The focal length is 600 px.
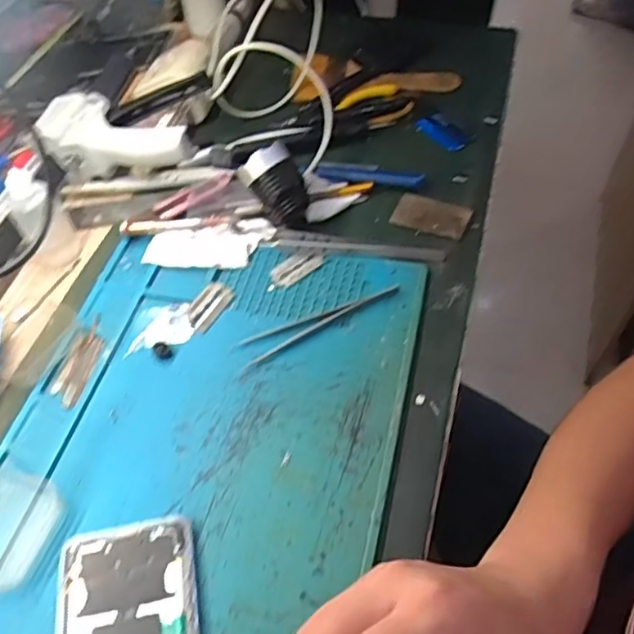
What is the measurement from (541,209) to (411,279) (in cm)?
146.6

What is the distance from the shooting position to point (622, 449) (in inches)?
14.03

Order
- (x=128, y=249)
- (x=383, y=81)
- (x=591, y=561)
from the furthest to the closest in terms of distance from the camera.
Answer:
(x=383, y=81) → (x=128, y=249) → (x=591, y=561)

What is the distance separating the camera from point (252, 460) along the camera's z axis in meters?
0.38

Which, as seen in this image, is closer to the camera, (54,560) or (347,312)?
(54,560)

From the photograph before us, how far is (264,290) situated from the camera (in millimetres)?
458

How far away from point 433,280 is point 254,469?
7.62 inches

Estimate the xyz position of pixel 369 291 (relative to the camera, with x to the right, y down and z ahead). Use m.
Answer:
(0.039, -0.019, 0.449)

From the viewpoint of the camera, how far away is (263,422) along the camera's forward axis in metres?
0.39

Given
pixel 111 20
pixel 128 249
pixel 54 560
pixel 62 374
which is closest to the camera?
pixel 54 560

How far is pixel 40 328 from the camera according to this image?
0.44m

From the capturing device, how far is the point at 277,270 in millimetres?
467

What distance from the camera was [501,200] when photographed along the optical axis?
1.71 m

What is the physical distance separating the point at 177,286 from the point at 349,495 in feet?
0.69

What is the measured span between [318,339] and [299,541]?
14.1 cm

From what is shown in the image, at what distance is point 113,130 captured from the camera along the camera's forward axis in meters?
0.50

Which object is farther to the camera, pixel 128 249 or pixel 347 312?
pixel 128 249

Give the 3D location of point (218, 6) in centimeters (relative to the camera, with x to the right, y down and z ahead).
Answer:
(-11.1, -34.8, 68.5)

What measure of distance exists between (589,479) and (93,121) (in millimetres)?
461

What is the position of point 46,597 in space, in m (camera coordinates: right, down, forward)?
(-0.150, 0.155, 0.330)

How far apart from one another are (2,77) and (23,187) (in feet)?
1.15

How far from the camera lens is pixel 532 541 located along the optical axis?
0.30 metres

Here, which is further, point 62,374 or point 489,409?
point 489,409
